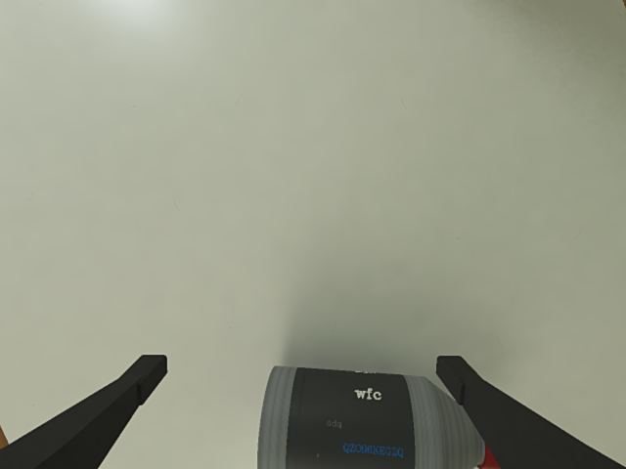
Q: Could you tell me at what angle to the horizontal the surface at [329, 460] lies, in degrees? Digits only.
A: 4
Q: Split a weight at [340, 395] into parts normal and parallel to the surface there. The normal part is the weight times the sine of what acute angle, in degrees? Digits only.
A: 27
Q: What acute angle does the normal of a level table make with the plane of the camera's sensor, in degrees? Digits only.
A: 84
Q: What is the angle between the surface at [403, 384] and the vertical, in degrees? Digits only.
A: 6
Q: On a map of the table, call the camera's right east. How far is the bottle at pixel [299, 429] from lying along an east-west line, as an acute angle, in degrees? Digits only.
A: 2
